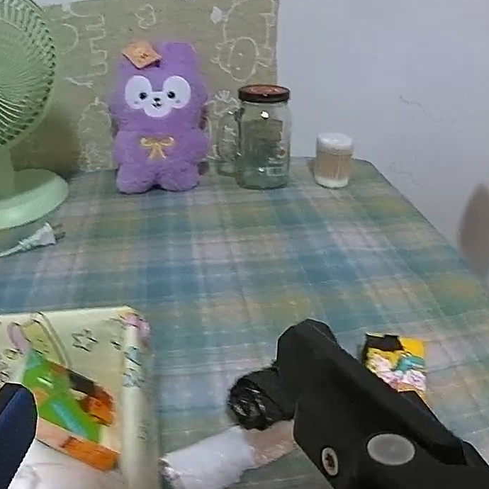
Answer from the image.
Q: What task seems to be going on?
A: A gripper seems to be tidying small items on a table, perhaps into a box.
Q: which is nearer, the thing at <208, 468> or the purple plush at <159, 125>
A: thing at <208, 468>
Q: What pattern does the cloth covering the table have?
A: Plaid
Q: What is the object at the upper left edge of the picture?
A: A green electric fan
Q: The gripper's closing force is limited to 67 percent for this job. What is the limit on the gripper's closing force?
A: 67 percent
